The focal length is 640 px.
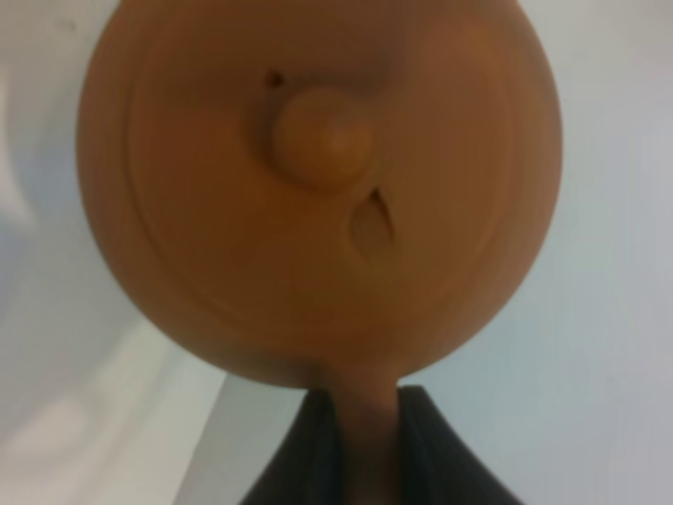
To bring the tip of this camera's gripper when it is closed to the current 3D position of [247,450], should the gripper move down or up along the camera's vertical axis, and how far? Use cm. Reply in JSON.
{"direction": "down", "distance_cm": 6.8}

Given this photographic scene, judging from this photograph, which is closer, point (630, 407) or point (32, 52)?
point (32, 52)

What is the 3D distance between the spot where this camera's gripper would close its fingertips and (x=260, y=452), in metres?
0.216

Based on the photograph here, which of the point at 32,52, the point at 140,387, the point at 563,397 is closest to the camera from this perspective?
the point at 32,52

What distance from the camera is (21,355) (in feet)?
0.668

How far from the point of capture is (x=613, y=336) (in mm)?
332

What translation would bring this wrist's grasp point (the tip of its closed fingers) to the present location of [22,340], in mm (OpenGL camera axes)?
(-101, 3, -81)

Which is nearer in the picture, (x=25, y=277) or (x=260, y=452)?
(x=25, y=277)

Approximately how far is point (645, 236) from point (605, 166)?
0.135 ft

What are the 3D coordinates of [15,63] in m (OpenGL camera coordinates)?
(-0.082, 0.048, -0.164)

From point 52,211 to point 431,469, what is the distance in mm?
151

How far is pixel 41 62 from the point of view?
0.171 m

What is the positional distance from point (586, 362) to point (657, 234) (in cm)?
7.4

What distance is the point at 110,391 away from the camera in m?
0.253

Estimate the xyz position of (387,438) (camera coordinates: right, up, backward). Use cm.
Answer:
(0.8, -3.0, -10.6)

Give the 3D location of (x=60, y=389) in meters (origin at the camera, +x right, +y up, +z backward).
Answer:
(-0.097, -0.048, -0.226)

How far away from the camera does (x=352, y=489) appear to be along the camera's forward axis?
105 millimetres

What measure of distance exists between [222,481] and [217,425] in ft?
0.102

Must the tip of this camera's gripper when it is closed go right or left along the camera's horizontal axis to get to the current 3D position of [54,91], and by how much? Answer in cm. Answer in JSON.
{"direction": "left", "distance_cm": 8.1}

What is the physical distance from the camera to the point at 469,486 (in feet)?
0.269

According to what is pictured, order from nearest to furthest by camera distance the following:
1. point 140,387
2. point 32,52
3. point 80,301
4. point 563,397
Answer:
point 32,52
point 80,301
point 140,387
point 563,397

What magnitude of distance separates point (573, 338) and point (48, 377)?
246 mm

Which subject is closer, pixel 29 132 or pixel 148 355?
pixel 29 132

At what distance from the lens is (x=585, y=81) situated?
29.7 cm

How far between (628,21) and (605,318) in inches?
5.62

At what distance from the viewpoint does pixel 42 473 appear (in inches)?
9.23

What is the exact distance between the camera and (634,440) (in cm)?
34.6
